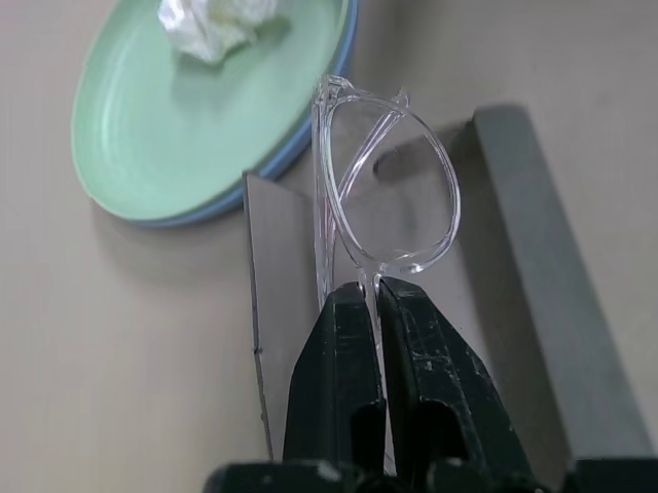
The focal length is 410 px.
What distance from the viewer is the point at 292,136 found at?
19.4cm

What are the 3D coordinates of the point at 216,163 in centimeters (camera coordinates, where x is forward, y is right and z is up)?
(21.7, -6.0, 4.5)

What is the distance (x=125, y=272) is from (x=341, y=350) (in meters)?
0.217

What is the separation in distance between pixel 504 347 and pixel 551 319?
2.2cm

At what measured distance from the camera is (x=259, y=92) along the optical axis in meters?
0.221

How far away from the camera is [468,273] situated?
0.491 ft

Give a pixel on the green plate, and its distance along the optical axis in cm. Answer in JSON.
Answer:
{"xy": [185, 123], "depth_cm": 24.3}

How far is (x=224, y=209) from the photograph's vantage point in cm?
20.8

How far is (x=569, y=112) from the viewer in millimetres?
155

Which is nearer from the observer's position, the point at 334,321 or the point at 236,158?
the point at 334,321

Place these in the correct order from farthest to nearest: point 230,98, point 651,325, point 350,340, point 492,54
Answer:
point 230,98 → point 492,54 → point 651,325 → point 350,340

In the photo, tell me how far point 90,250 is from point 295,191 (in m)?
0.162

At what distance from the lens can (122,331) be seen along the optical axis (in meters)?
0.233

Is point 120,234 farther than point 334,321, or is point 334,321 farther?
point 120,234

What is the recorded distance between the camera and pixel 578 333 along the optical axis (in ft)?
0.392

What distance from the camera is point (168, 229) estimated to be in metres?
0.240

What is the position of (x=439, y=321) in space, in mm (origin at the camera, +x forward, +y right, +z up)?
(76, 21, -14)
